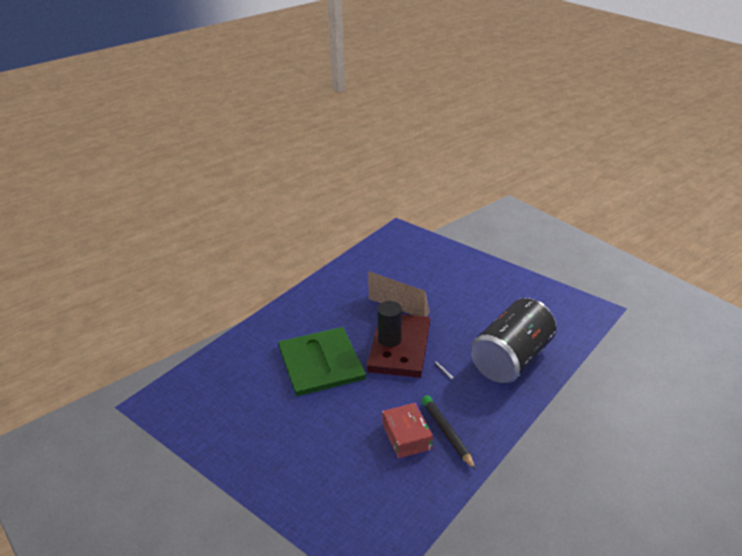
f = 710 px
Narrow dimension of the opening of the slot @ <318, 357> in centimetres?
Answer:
1.8 cm
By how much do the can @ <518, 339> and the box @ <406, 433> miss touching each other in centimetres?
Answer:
11.3 cm
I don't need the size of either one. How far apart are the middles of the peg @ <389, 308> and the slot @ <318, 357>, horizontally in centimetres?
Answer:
10.4 cm
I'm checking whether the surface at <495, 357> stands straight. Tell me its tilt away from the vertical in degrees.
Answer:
0 deg
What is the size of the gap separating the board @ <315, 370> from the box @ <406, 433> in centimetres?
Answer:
8.3 cm
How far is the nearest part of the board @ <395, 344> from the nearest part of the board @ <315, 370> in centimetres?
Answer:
0.5 cm
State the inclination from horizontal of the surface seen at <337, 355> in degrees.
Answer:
0 deg
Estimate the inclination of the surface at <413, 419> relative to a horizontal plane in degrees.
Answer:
0 deg
